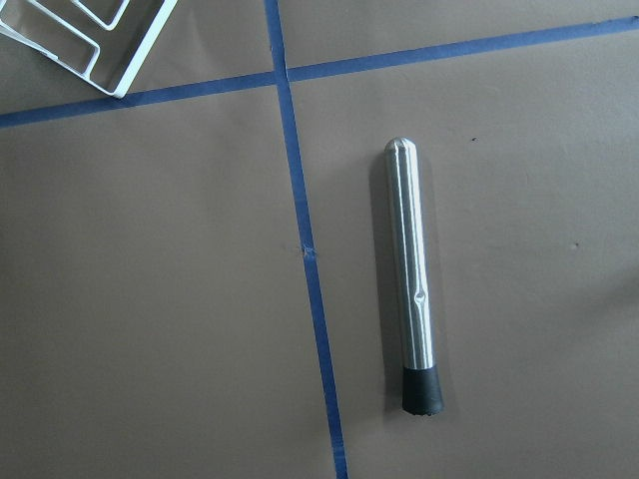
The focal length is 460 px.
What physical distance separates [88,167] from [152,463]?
9.59 inches

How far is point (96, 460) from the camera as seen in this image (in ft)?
1.247

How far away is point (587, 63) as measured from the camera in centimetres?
34.2

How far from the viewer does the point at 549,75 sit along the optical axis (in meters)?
0.343

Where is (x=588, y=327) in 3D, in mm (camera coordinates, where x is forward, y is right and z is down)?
(365, 211, 67)

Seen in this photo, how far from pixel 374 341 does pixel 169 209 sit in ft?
0.627

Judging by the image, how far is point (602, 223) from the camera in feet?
1.165

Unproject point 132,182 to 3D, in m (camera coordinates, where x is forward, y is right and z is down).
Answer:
(0.355, -0.144, -0.046)

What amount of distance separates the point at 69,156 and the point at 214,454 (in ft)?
0.861

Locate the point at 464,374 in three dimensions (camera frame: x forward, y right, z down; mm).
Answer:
(370, 115, 106)

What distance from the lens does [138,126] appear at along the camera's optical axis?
0.350m

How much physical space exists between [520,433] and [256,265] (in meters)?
0.253

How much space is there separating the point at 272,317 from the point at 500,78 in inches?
9.87

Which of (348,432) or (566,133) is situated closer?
(566,133)

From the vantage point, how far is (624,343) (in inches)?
14.39

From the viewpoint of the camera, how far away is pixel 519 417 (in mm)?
373

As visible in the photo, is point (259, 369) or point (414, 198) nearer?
point (414, 198)

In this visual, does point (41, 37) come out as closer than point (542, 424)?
Yes

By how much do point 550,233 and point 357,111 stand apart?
0.175 m

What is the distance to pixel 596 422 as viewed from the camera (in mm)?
373

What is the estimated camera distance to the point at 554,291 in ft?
1.187
